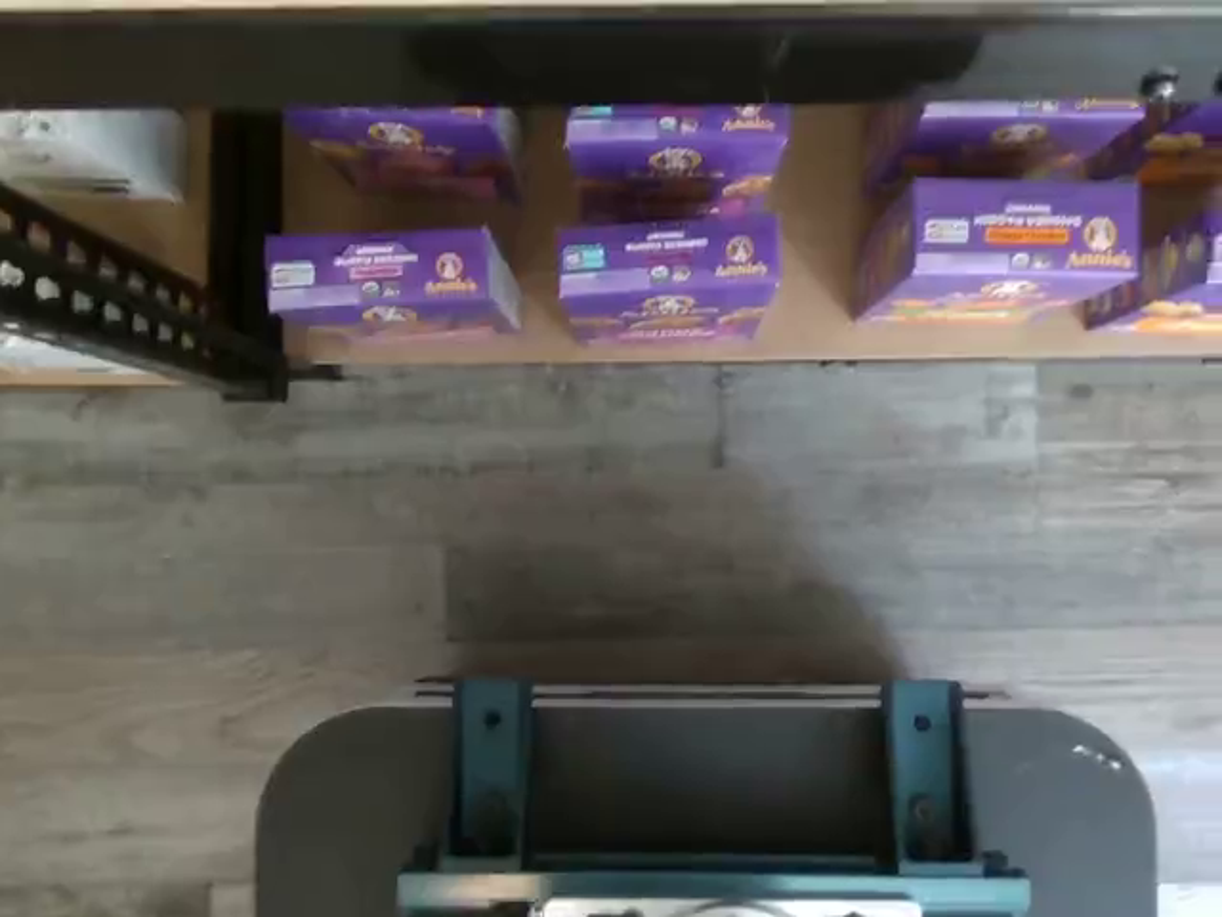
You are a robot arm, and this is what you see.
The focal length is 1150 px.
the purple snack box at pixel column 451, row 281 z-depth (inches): 28.6
